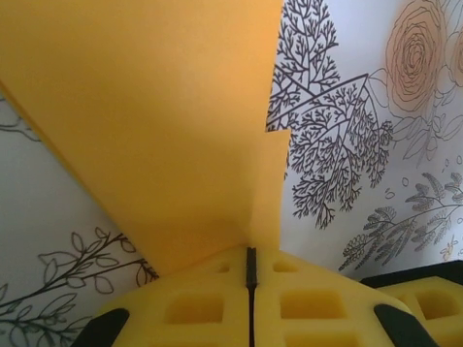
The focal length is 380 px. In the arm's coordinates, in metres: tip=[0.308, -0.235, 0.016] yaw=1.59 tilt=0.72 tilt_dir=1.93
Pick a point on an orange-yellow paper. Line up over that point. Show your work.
Orange-yellow paper: pixel (118, 14)
Going straight down, the gripper lands at: (244, 259)
Error right in the picture ≈ -0.028 m
Error up in the picture ≈ 0.060 m
Picture right, in the arm's axes = (cos(yaw), sin(yaw)) = (cos(1.59), sin(1.59)) = (-0.019, 1.000)
Picture up, in the arm's axes = (-sin(yaw), cos(yaw)) = (-1.000, -0.019)
Move = error right × picture right + error up × picture up = -0.028 × (-0.019, 1.000) + 0.060 × (-1.000, -0.019) = (-0.059, -0.029) m
New position = tip + move = (0.308, -0.235) + (-0.059, -0.029) = (0.249, -0.264) m
Distance to move = √((-0.059)² + (-0.029)²) = 0.066 m
Already lined up (within 0.02 m)? 0.066 ≥ 0.02, so no
